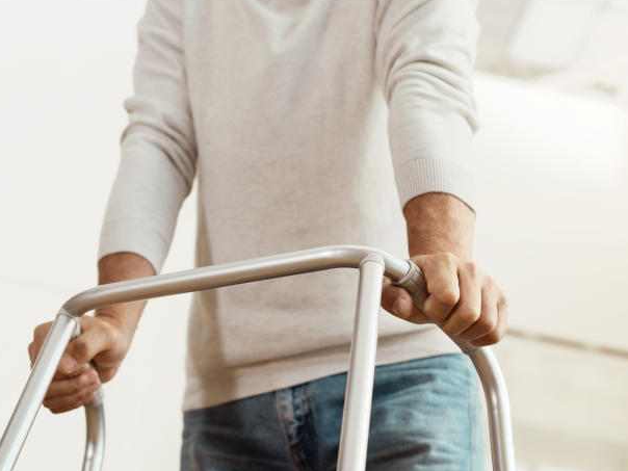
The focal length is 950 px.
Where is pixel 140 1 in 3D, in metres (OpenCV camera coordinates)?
(-0.57, -0.76, 3.11)

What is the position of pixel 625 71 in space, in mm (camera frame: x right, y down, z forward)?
(1152, -608, 3590)

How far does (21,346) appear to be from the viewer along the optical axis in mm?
2494

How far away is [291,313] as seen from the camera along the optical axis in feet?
3.12

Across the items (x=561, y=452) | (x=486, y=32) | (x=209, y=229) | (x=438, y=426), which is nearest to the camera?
(x=438, y=426)

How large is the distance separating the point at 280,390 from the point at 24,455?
164cm

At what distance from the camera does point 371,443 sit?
876mm

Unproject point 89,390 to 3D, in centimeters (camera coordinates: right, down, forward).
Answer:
(-21, 14, 86)

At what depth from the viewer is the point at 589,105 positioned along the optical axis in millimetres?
3444

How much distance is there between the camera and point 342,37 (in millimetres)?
1064

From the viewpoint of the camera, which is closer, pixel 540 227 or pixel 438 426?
pixel 438 426

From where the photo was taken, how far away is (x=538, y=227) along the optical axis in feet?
10.4

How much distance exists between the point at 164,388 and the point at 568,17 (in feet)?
6.82

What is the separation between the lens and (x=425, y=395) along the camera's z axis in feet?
2.85

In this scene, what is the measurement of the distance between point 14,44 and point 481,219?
1.58m

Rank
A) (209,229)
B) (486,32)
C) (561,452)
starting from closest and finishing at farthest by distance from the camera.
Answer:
(209,229)
(561,452)
(486,32)

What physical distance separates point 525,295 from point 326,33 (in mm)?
2132

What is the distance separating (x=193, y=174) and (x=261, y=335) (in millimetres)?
298

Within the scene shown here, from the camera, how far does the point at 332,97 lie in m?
1.04

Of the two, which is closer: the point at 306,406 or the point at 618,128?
the point at 306,406

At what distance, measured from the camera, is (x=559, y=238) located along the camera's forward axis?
315cm

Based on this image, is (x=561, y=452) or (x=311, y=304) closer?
(x=311, y=304)

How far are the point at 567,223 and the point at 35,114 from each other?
174cm
